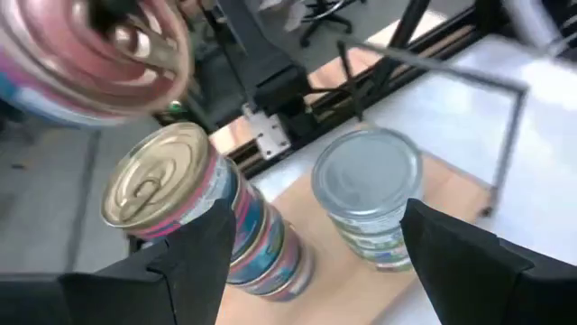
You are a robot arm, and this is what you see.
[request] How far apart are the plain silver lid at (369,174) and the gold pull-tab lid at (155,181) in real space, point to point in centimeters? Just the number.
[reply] 14.6
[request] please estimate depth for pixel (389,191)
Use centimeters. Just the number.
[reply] 20.5
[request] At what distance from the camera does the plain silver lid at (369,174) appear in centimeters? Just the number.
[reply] 21.9
